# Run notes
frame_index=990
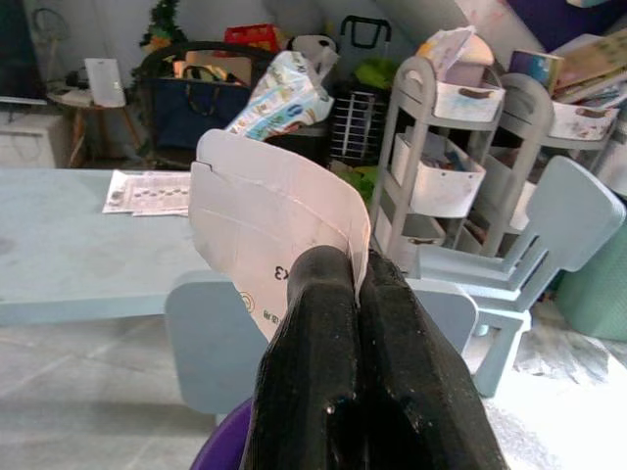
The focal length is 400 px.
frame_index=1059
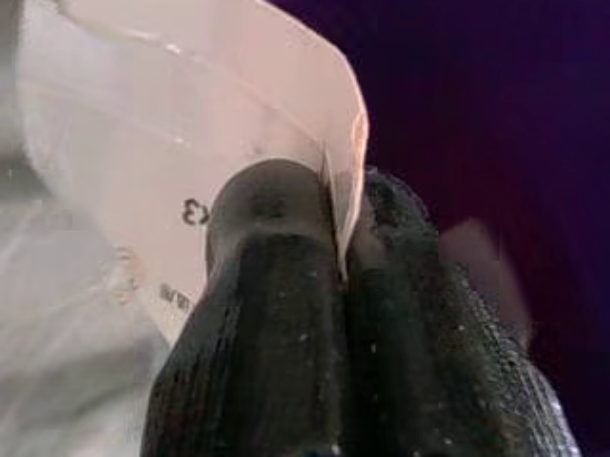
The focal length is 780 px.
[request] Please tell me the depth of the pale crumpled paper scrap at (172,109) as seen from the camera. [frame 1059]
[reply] Approximately 4.8 inches
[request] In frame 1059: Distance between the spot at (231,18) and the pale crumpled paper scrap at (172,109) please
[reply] Approximately 0.8 inches
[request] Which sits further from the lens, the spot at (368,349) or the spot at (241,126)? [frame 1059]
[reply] The spot at (241,126)
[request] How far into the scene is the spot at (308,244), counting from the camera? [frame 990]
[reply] Approximately 4.6 inches
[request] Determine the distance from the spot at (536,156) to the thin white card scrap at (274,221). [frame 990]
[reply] Approximately 52.5 inches
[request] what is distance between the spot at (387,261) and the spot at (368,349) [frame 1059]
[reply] Approximately 0.4 inches
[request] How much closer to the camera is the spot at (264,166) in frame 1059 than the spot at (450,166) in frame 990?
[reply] 52.0 inches
